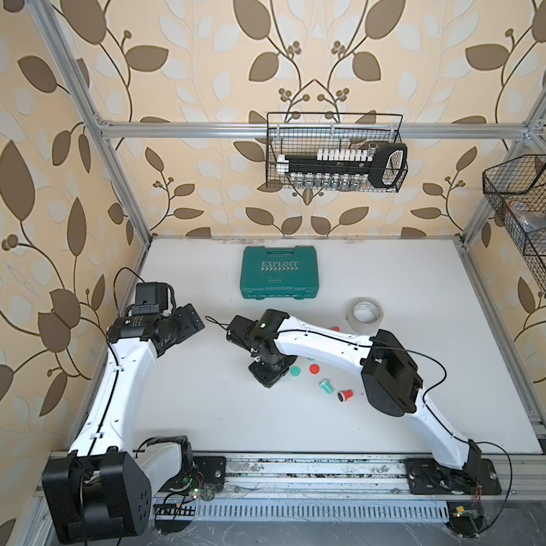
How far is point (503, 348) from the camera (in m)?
0.976
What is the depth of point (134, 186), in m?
1.098
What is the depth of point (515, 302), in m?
1.013
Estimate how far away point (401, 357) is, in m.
0.572
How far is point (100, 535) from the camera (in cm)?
40.5
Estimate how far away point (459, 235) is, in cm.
126.2
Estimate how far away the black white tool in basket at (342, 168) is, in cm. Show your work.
Endpoints: (342, 148), (342, 188)
True size ≈ 10.5 cm
Apparent size = 188 - 148 = 40 px
Focal length ≈ 340 px
Depth = focal length · true size / apparent size = 340 · 10.5 / 40 = 89.2 cm
